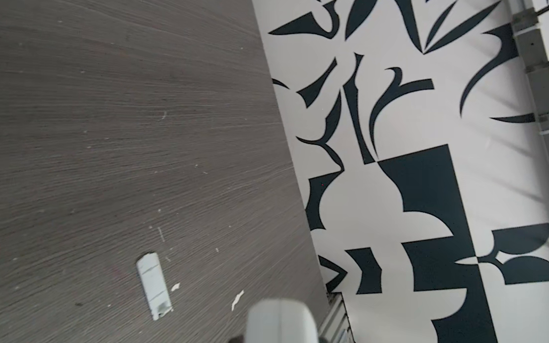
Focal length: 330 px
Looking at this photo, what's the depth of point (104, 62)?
That's 35.4 centimeters.
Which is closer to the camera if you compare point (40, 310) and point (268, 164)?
Point (40, 310) sits closer.
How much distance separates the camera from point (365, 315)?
The depth is 74.9 centimeters.
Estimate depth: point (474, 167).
Roughly 61.2 centimeters from the viewpoint.
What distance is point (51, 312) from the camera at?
I'd estimate 26.3 centimeters.
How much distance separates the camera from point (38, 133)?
The depth is 28.2 centimeters.
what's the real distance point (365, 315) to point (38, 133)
They're about 70.0 centimeters apart.
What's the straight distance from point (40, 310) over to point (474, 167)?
Close to 66.1 centimeters.
